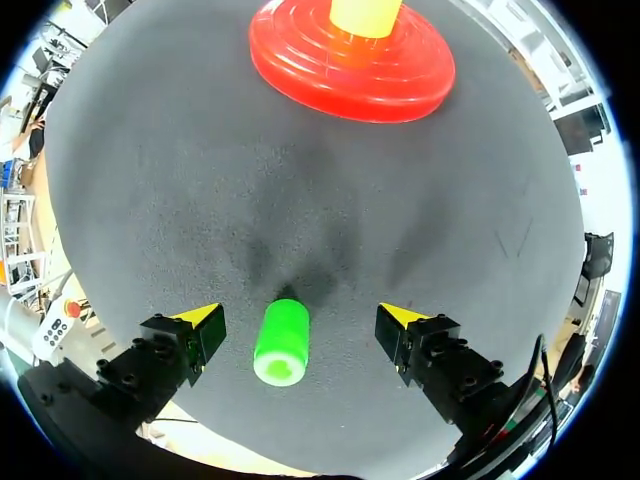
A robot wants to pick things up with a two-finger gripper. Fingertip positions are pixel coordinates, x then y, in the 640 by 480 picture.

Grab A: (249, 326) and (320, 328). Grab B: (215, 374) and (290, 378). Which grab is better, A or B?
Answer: A

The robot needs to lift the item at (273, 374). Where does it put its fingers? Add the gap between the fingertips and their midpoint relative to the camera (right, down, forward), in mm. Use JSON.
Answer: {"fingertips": [[241, 322], [327, 342]], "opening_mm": 47, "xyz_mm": [-12, 53, 102]}

